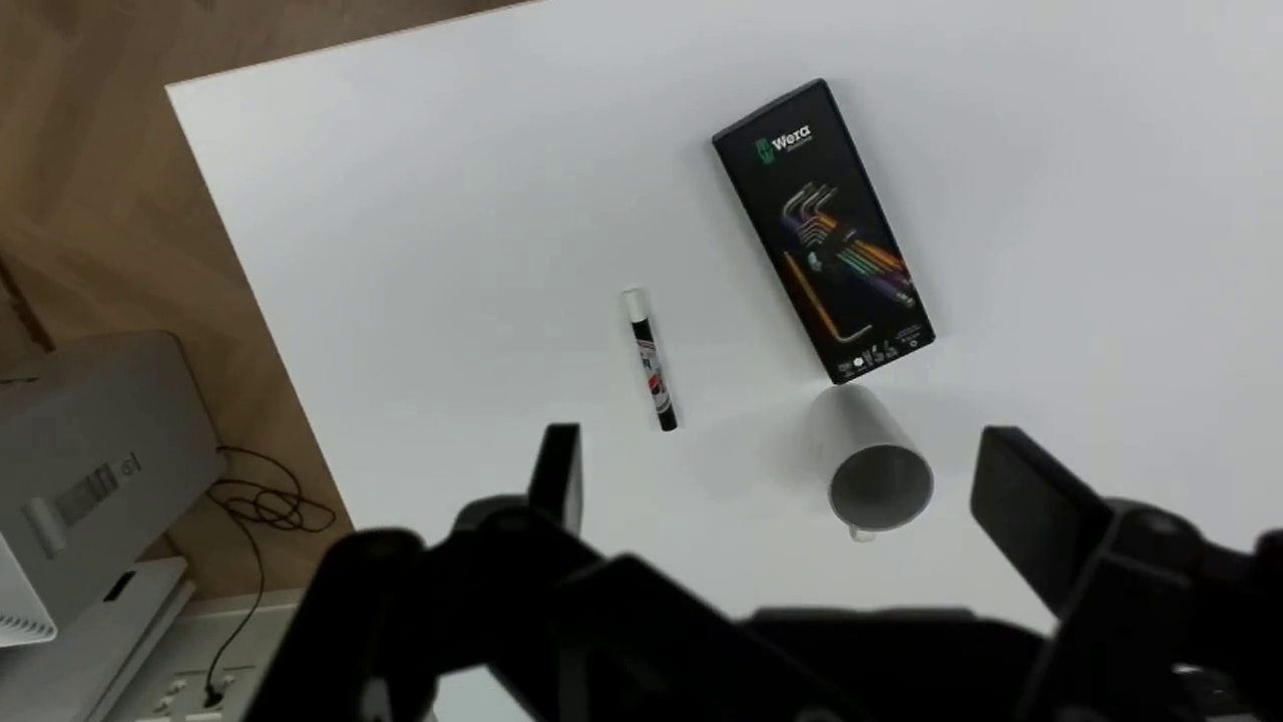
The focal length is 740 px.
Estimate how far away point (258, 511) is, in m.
1.65
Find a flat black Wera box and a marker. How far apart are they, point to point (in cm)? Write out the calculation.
Flat black Wera box: at (825, 233), depth ≈ 61.0 cm
Marker: at (652, 361), depth ≈ 69.5 cm
Offset in the image plane ≈ 17.8 cm
Depth offset = 69.5 - 61.0 = 8.5 cm
Distance = √(offset in the image plane² + depth offset²) = √(17.8² + 8.5²) = 19.7 cm
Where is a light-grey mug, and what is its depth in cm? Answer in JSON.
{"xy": [864, 440], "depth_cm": 58.0}
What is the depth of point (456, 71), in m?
0.60
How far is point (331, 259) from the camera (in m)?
0.67
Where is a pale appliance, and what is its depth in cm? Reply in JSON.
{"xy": [100, 440], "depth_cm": 129.1}
